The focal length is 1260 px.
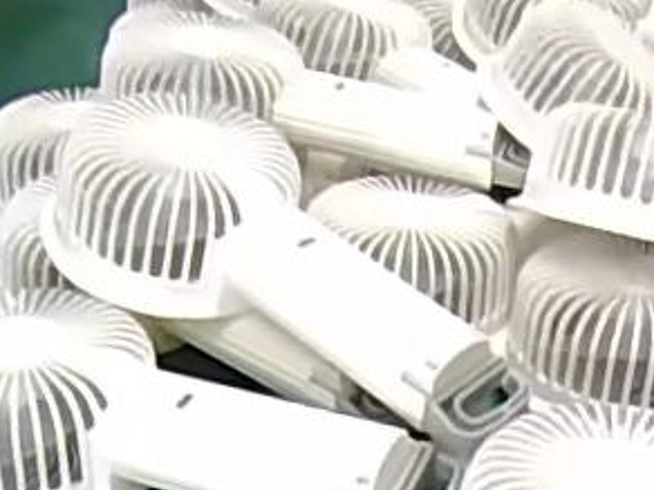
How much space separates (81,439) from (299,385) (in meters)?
0.075

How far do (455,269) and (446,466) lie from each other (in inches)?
3.55

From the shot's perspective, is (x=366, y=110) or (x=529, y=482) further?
(x=366, y=110)

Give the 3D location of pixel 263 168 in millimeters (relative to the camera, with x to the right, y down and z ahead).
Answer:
(-21, -26, 426)

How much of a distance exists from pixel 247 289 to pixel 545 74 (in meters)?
0.156

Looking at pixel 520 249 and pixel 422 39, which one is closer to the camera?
pixel 520 249

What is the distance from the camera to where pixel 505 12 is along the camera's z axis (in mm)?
547

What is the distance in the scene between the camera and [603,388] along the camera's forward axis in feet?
1.312

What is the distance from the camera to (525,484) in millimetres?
334

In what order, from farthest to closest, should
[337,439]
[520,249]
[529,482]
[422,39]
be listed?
[422,39] > [520,249] > [337,439] > [529,482]

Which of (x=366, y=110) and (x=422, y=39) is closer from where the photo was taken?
(x=366, y=110)

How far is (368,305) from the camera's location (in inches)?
15.62

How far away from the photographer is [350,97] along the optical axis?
1.614 ft

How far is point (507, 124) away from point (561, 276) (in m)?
0.084

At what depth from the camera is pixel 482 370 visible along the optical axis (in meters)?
0.379

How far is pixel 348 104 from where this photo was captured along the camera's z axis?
489 millimetres

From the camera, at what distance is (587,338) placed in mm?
402

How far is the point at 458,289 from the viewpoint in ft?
1.451

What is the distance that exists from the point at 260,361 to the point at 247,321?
0.58 inches

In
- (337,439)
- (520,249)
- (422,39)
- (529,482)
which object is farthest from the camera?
(422,39)

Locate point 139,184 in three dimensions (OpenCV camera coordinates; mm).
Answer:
(-60, -20, 409)

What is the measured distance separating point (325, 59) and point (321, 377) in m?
0.195

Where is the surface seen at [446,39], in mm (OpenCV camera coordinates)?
(55, -95, 580)
